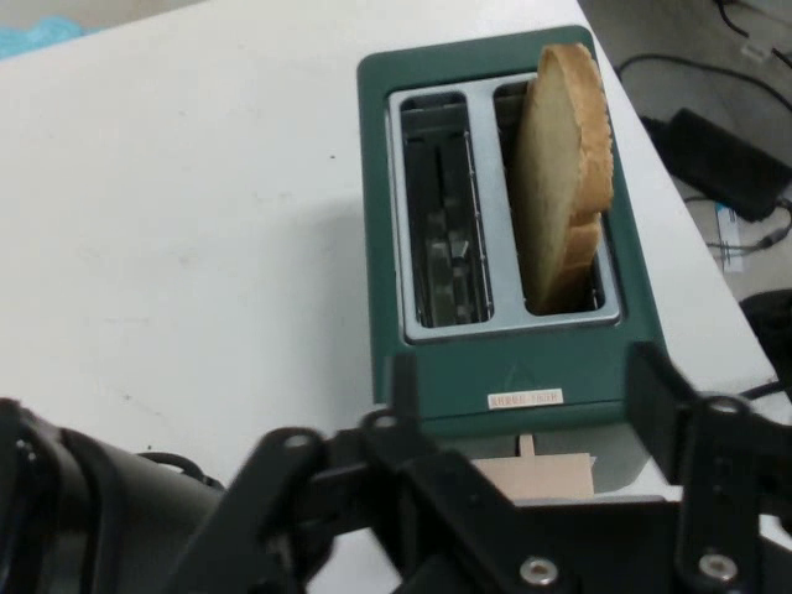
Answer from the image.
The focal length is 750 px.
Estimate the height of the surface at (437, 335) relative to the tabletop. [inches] 6.4 inches
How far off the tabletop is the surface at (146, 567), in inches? 6.8 inches
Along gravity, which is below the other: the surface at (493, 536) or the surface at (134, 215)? the surface at (134, 215)
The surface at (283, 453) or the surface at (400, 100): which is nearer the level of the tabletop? the surface at (400, 100)
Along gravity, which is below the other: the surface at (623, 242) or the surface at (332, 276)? the surface at (332, 276)
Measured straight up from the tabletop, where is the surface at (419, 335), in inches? 6.4 inches
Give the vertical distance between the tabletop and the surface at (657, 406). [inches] 11.7 inches
